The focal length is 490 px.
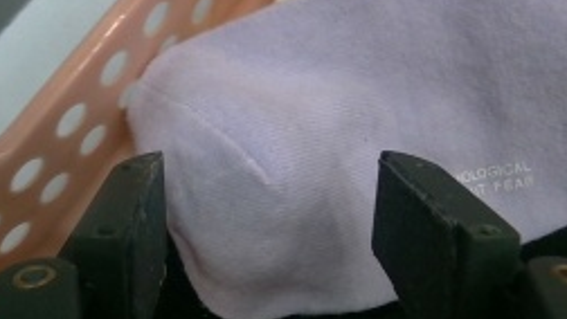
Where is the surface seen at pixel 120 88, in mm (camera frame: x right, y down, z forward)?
(-37, -16, 107)

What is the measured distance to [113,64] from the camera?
0.328ft

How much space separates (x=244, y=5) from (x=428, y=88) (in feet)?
0.180

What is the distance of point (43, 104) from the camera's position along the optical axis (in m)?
0.089

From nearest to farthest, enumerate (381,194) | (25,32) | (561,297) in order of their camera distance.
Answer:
(561,297), (381,194), (25,32)

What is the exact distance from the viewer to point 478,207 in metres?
0.080

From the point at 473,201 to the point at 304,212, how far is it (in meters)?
0.037

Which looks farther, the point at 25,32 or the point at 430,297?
the point at 25,32

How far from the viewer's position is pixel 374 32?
121mm

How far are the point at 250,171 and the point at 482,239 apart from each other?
0.047 meters

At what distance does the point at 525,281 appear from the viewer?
70mm

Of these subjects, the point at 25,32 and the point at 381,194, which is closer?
the point at 381,194

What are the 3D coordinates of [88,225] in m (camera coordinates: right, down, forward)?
(-0.029, 0.010, 0.070)

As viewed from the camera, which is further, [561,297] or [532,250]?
[532,250]

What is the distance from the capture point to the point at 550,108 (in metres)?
0.126

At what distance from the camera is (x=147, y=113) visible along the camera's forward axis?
0.104m

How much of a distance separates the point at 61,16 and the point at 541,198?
151mm

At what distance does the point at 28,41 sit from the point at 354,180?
0.116 metres

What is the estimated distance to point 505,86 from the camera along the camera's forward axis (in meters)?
0.126

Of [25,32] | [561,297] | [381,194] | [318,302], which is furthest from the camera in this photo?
[25,32]

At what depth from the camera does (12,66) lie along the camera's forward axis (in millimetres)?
149

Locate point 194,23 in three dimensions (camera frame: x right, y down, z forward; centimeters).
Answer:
(-2.2, -3.4, 12.0)

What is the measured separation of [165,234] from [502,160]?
0.290 ft
